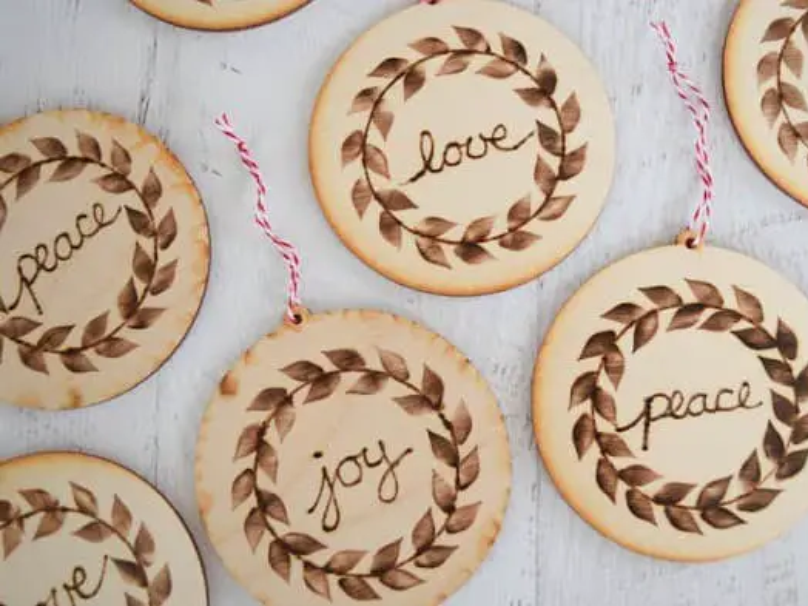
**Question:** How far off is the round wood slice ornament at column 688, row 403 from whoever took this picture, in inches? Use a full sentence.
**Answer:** Seen from the camera, the round wood slice ornament at column 688, row 403 lies at a depth of 14.4 inches.

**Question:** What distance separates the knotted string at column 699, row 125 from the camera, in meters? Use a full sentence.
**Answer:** Measured from the camera, the knotted string at column 699, row 125 is 0.370 meters away.

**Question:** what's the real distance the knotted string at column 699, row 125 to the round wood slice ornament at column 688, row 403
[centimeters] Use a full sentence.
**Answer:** The 3D distance between the knotted string at column 699, row 125 and the round wood slice ornament at column 688, row 403 comes to 7.8 centimeters.

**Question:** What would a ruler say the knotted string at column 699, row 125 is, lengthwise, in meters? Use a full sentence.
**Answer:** End to end, the knotted string at column 699, row 125 spans about 0.063 meters.

